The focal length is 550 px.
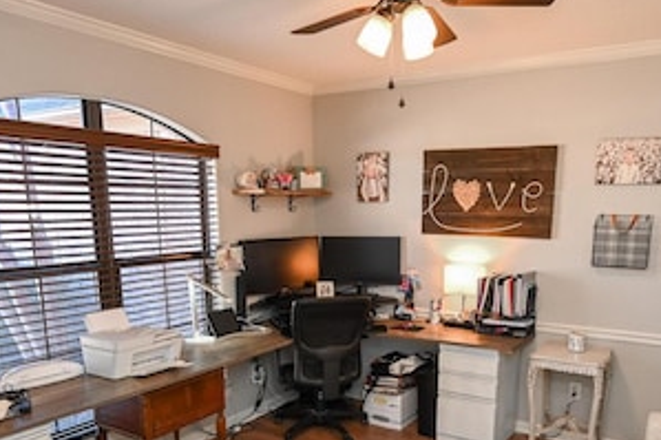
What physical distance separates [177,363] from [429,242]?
2.02m

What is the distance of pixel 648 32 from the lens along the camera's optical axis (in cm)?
306

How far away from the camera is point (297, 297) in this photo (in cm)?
401

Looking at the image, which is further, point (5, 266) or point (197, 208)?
point (197, 208)

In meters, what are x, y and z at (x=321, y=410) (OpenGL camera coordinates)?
(-0.06, -1.36, -3.71)

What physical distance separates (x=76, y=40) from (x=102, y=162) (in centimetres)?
59

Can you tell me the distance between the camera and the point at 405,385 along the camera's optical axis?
3797 millimetres

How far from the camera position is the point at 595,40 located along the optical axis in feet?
10.6

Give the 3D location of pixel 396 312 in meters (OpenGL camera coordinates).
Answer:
(0.50, -0.72, -4.01)

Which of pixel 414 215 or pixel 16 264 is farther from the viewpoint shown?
pixel 414 215

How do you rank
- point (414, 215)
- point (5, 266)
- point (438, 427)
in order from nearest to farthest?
point (5, 266) → point (438, 427) → point (414, 215)

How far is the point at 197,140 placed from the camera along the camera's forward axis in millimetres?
3661

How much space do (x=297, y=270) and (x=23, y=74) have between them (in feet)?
6.72

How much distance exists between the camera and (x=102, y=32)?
3.10 metres

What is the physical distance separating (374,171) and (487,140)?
0.87 m

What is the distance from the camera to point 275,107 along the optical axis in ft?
13.9

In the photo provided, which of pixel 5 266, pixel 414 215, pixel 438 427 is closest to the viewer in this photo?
pixel 5 266

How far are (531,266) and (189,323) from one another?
91.6 inches

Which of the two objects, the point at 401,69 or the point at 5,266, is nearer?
the point at 5,266

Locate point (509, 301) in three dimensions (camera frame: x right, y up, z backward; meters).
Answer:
(1.18, -0.56, -3.50)

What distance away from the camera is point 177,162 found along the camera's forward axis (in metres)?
3.58

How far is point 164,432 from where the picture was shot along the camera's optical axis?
8.86 feet

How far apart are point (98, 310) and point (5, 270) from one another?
0.53 metres
